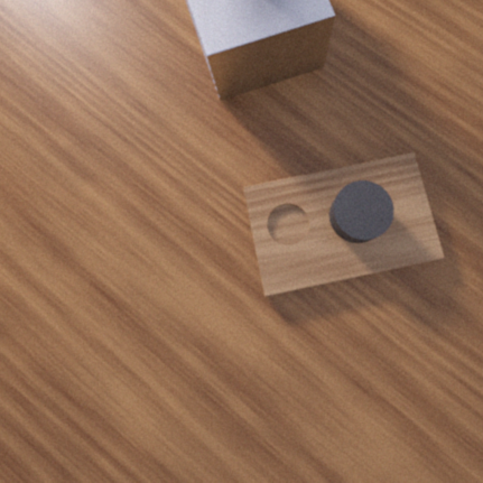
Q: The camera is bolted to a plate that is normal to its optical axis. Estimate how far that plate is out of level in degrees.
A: Roughly 8 degrees.
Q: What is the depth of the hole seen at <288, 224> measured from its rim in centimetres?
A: Roughly 0.4 centimetres.
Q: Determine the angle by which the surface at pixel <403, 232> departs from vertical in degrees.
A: Roughly 90 degrees.
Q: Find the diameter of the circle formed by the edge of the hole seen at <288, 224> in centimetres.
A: Roughly 2.9 centimetres.
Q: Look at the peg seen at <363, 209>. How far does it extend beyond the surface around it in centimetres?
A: Roughly 2.3 centimetres.
